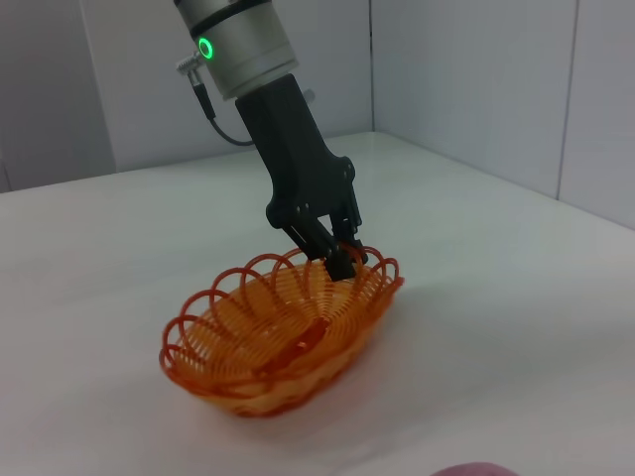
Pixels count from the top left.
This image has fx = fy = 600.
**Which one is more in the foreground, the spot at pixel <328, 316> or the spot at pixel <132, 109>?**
The spot at pixel <328, 316> is nearer the lens.

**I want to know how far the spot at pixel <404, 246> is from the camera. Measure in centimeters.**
Roughly 54.8 centimetres from the viewpoint.

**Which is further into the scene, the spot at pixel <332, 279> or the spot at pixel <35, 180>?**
The spot at pixel <35, 180> is the more distant one.

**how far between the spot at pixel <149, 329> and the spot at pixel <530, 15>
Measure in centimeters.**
The distance is about 47.2 centimetres.

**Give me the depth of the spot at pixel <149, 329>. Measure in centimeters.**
That's 44.3 centimetres.

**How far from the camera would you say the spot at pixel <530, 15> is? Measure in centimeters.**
It's roughly 60.6 centimetres from the lens.

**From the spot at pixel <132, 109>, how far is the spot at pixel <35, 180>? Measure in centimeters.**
They're about 24.3 centimetres apart.

